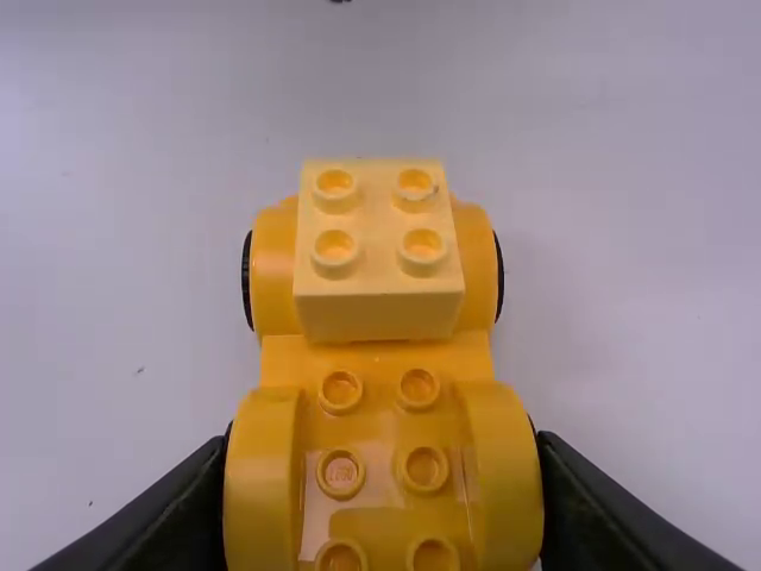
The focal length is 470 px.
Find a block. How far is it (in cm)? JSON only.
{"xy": [376, 258], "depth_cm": 8.9}
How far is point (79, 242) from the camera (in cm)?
14.0
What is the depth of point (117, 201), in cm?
14.8
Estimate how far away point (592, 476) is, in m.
0.072
